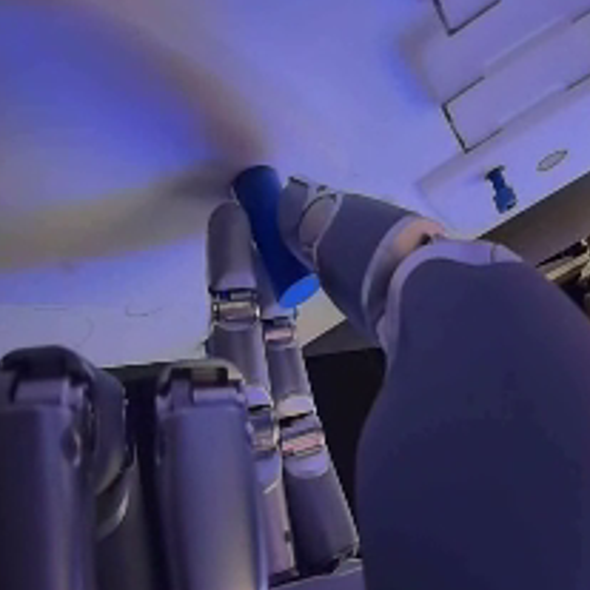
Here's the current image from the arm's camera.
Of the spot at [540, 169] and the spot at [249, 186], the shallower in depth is the spot at [249, 186].
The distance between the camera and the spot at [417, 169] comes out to 187 millimetres.
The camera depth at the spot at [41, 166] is 105 millimetres.
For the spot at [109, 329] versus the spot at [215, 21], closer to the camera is the spot at [215, 21].
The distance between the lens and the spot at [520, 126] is 161 millimetres.
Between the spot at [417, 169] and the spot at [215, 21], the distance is 127 millimetres.
